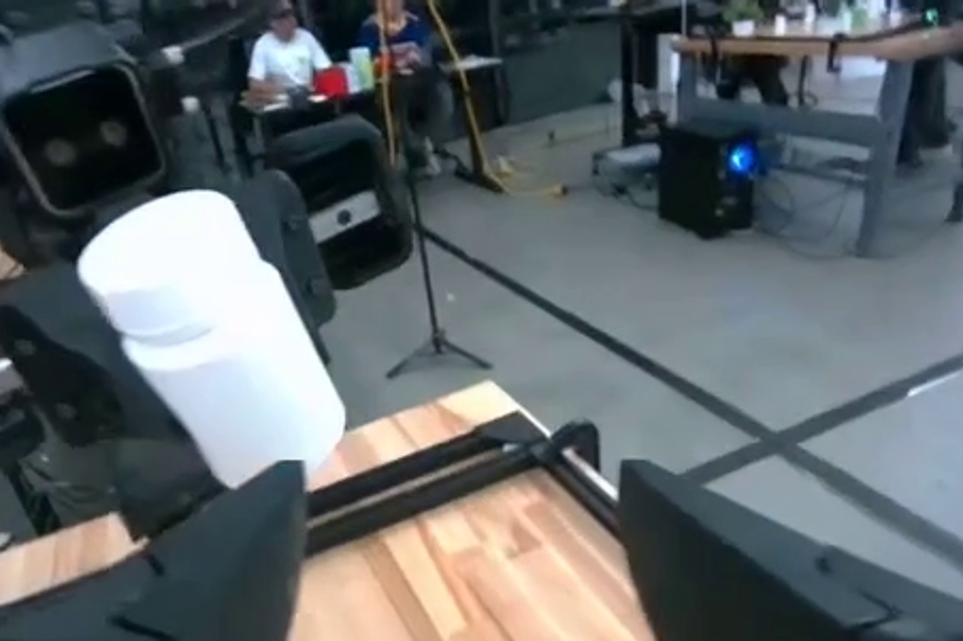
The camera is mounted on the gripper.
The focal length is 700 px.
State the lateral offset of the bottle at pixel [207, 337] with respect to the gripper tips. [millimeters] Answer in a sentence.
Lining my fingers up with the bottle at pixel [207, 337] takes a sideways move of 54 mm left.
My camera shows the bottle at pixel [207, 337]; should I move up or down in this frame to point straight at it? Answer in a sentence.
In the gripper's camera frame, the direction toward the bottle at pixel [207, 337] is up.
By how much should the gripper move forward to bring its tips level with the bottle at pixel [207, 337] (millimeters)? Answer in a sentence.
The approach-axis offset between the TCP and the bottle at pixel [207, 337] is 44 mm.
